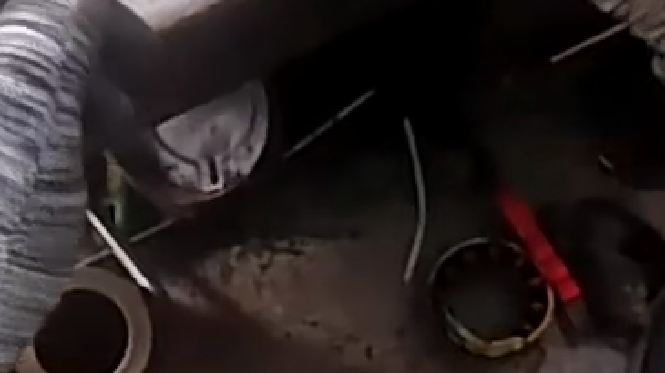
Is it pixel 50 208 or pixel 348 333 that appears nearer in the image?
pixel 50 208

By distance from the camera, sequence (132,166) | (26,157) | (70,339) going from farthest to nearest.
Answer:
(132,166) > (70,339) > (26,157)

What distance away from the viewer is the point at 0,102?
265mm

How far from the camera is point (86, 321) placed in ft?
2.240

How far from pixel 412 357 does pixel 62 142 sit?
0.585m

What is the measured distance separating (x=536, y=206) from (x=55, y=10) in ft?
1.901

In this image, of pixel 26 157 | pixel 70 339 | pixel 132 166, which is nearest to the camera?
pixel 26 157

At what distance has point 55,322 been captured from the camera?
67.6 centimetres

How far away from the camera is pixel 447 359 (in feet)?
2.717

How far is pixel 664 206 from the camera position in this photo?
0.846 meters

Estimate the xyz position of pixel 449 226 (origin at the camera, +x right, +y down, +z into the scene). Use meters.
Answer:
(0.085, 0.030, 0.831)

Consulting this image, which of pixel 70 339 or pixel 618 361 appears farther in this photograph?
pixel 618 361

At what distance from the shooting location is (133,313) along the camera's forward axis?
2.270 ft

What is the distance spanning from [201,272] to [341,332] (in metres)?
0.113

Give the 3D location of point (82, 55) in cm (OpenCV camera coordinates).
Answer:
(-6.4, -3.4, 28.3)

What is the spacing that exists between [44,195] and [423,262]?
58.5cm

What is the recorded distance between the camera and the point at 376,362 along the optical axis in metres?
0.824

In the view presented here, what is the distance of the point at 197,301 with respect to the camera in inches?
32.44

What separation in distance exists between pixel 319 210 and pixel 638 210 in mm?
235

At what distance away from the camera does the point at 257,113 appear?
0.789 meters

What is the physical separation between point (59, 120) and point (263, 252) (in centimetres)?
56.3

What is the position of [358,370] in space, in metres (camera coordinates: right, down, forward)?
(0.018, 0.135, 0.823)
